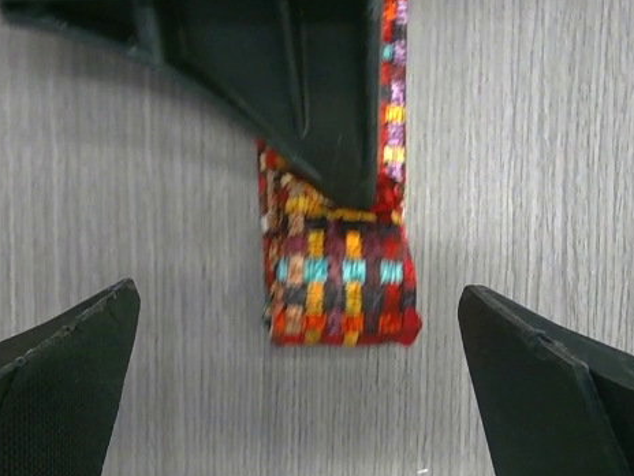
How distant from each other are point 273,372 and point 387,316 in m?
0.06

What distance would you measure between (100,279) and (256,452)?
0.09 metres

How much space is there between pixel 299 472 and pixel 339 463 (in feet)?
0.05

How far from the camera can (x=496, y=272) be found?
0.642ft

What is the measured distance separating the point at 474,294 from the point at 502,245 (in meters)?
0.06

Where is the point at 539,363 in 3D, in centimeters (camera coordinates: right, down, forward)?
(4.2, 2.4, 10.2)

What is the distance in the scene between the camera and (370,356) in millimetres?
198

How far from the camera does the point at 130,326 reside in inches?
5.67

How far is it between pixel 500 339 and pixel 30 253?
0.555ft

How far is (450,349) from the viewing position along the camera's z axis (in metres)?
0.20

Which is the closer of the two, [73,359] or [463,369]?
[73,359]

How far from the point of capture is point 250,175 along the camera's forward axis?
0.645ft

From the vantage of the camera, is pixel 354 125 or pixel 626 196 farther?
pixel 626 196

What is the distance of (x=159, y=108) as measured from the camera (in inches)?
7.72

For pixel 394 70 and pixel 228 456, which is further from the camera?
pixel 228 456

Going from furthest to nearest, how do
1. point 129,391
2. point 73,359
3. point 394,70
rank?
point 129,391, point 394,70, point 73,359

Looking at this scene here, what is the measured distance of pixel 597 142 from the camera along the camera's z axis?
0.19 metres

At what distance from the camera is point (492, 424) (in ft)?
0.42

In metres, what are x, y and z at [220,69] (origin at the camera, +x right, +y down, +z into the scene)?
(-0.027, -0.048, 0.152)

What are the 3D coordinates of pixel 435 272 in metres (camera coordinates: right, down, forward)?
(0.043, 0.013, 0.196)

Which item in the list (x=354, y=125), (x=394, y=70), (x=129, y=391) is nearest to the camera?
(x=354, y=125)

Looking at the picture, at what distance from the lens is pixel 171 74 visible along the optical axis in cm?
14.6
